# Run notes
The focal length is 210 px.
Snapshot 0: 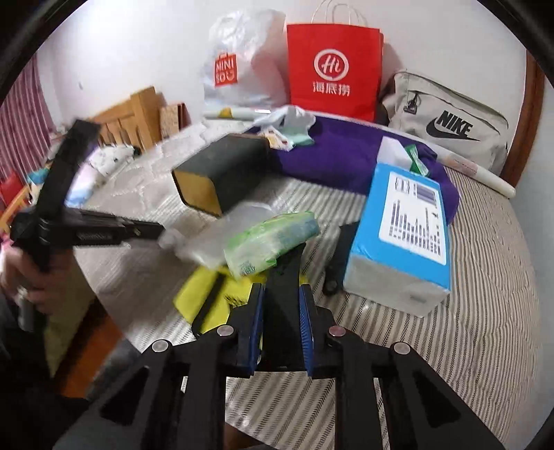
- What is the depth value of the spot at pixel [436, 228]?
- 6 in
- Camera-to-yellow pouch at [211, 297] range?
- 7 in
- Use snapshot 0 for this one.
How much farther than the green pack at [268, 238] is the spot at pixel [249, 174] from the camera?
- 5 in
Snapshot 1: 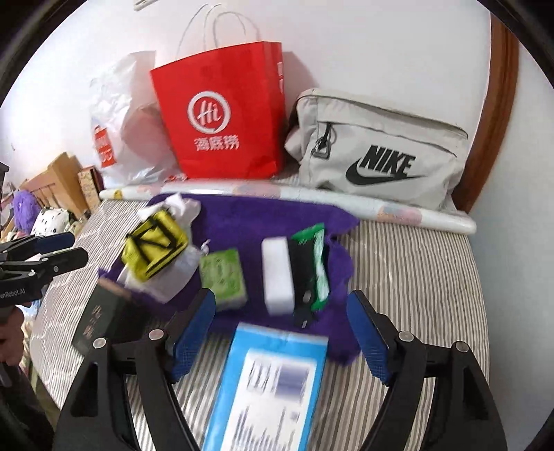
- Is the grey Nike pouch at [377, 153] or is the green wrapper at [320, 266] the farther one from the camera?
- The grey Nike pouch
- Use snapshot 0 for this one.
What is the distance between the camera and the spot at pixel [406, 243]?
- 6 in
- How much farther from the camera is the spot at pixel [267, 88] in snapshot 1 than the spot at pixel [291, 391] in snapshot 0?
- 6 in
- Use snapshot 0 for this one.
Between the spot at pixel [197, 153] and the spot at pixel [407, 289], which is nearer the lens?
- The spot at pixel [407, 289]
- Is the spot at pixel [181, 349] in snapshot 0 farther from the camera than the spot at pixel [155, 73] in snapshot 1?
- No
